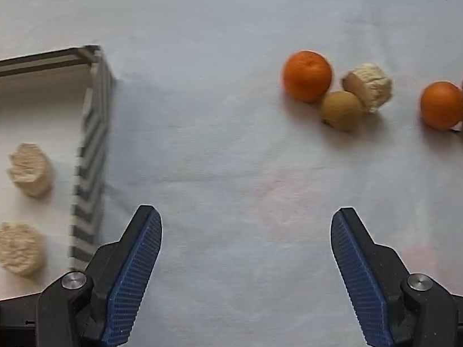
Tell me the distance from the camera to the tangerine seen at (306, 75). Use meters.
0.202 meters
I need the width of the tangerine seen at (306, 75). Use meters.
0.031 meters
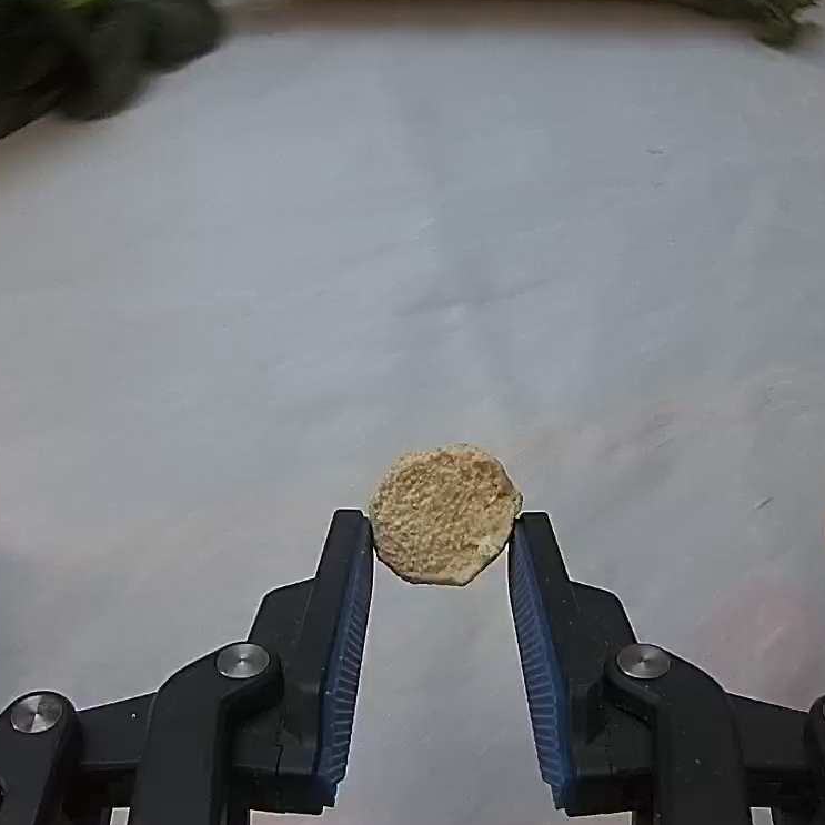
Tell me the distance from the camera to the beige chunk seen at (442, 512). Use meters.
0.119 meters
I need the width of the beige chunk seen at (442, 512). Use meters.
0.027 meters
